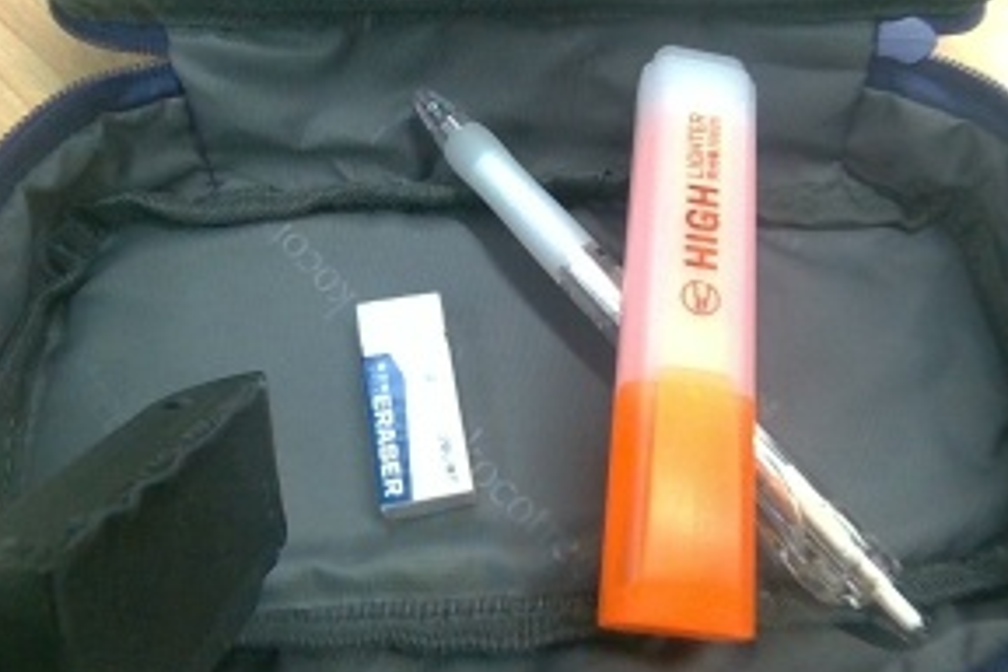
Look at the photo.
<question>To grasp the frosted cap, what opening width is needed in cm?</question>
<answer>It's about 2.4 cm across.</answer>
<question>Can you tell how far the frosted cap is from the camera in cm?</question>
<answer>Depth: 13.2 cm.</answer>
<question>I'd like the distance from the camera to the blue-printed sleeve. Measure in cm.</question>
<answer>The camera is 14.6 cm from the blue-printed sleeve.</answer>
